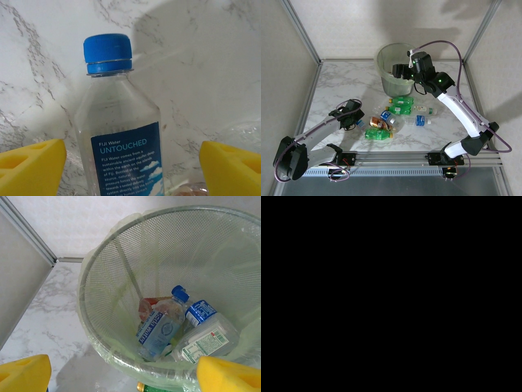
Is the bin at (x=110, y=280) inside 130 millimeters of the manipulator's finger tips? Answer yes or no.

no

